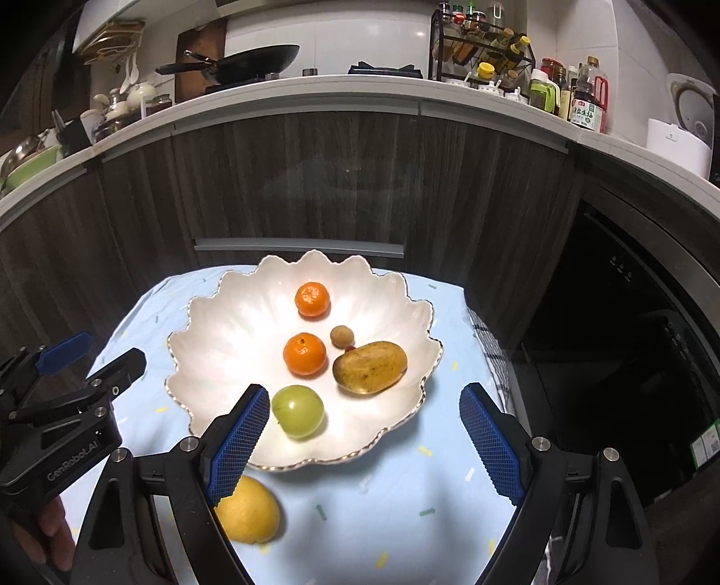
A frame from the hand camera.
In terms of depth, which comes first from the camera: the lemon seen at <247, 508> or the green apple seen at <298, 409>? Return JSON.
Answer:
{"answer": "lemon"}
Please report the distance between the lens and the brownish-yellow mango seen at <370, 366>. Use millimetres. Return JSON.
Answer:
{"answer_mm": 259}
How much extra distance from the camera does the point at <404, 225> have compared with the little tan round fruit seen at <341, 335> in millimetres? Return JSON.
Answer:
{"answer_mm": 293}
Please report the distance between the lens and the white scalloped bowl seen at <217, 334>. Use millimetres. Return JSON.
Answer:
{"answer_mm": 305}
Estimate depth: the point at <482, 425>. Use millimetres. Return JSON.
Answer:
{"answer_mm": 87}
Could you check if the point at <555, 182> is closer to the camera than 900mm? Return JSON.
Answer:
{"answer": true}
